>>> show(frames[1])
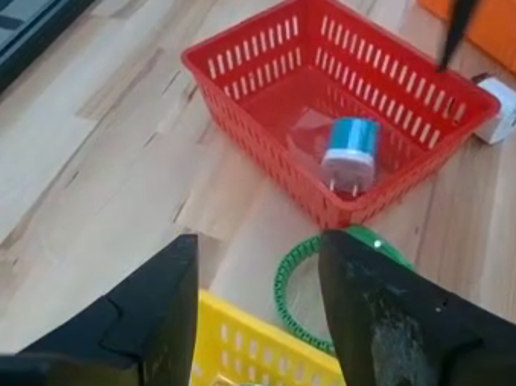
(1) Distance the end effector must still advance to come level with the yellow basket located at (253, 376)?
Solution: Around 2.8 inches to go.
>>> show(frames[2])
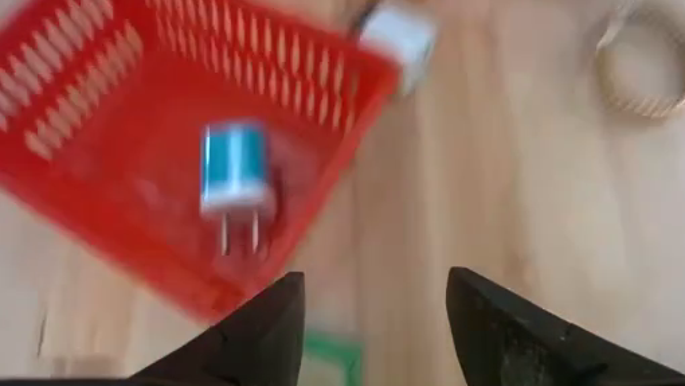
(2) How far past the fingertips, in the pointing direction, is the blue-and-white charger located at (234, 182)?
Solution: 2.7 inches from the fingertips.
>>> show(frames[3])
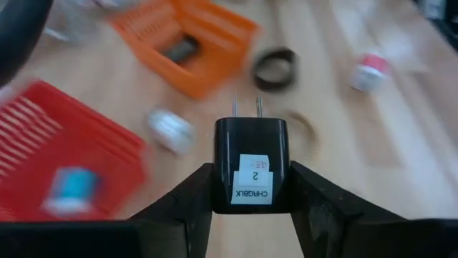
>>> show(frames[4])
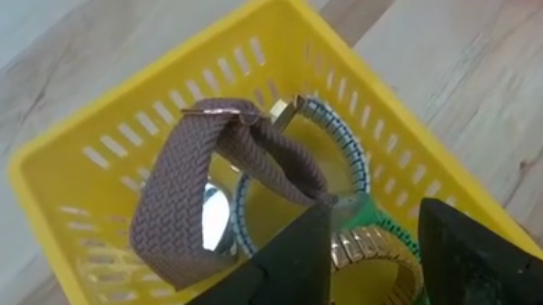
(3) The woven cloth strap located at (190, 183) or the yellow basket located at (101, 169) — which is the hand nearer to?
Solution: The woven cloth strap.
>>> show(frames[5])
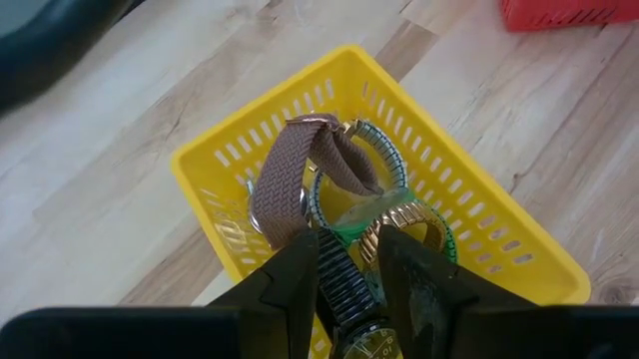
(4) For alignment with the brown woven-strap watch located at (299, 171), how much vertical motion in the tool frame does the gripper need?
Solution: Moving 0.6 inches up aligns it.
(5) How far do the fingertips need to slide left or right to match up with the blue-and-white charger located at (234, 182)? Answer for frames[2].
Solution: Approximately 2.1 inches to the left.
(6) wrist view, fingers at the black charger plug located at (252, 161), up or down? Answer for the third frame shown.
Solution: Shift up, then it points at the black charger plug located at (252, 161).
